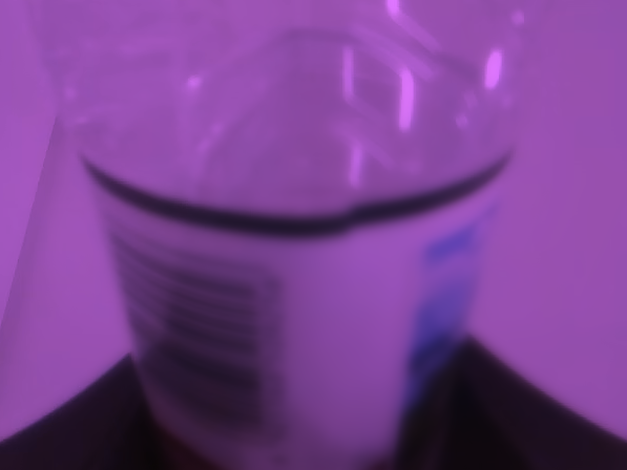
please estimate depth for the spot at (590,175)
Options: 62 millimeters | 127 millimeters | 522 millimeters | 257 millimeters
257 millimeters
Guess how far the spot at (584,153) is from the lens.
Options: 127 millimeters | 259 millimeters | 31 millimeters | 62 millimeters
259 millimeters
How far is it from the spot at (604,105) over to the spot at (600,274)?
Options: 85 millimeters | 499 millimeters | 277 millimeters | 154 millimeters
85 millimeters
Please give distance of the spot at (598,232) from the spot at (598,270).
18 millimeters
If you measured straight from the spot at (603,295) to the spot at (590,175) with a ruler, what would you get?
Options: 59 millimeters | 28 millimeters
59 millimeters
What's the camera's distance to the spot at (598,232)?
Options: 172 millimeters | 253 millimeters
253 millimeters
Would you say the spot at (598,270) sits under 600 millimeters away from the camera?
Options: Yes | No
Yes
